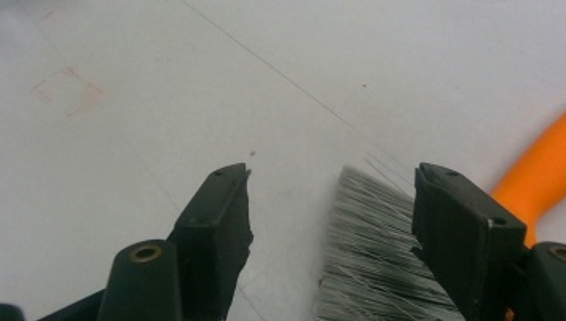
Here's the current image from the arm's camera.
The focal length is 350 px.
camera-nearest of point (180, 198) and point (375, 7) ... point (180, 198)
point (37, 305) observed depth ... 146 millimeters
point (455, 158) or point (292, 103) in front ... point (455, 158)
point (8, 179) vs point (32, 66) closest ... point (8, 179)
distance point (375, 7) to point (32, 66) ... 231 millimeters
